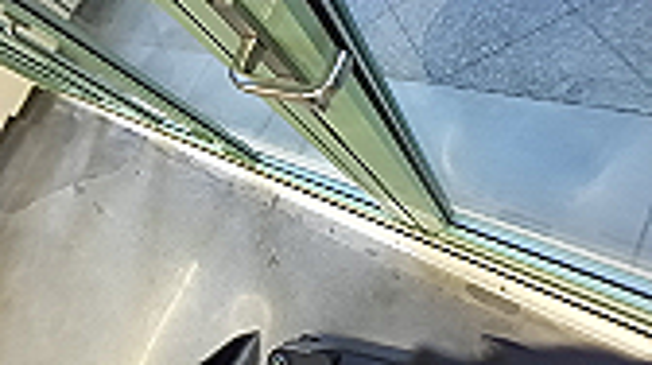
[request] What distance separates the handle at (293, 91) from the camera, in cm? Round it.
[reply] 31 centimetres
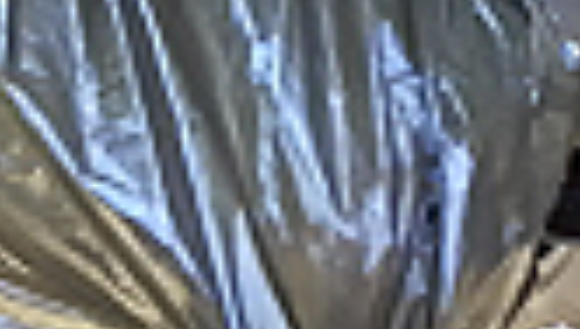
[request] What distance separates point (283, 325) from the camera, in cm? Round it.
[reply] 12 centimetres
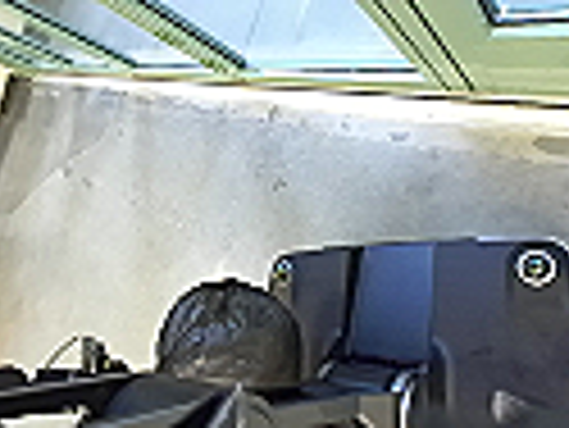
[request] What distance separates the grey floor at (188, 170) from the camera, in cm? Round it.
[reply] 176 centimetres
